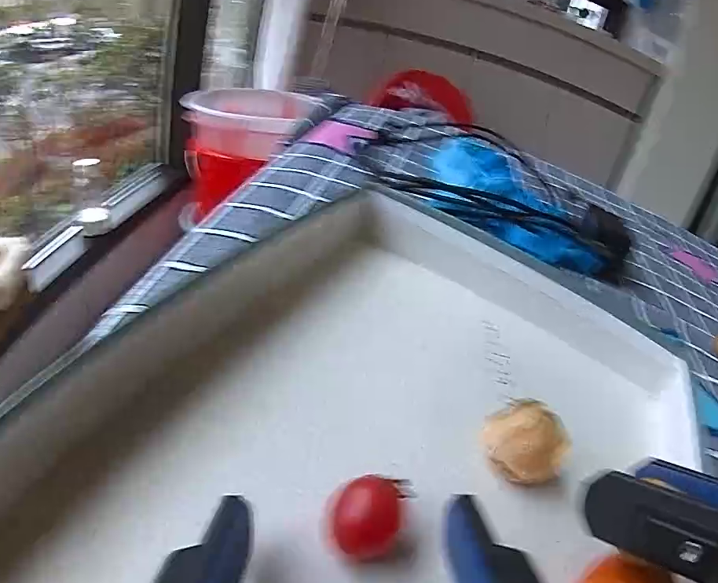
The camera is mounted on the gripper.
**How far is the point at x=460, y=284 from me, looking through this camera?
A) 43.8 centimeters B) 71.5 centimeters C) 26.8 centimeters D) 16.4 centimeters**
C

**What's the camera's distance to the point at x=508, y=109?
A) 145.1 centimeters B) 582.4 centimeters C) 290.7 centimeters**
A

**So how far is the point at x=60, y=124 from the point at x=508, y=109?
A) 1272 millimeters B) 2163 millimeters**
A

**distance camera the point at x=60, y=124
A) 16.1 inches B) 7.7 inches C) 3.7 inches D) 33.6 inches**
D

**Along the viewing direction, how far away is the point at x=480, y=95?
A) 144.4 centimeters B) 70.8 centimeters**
A

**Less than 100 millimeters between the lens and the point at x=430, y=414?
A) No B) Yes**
A

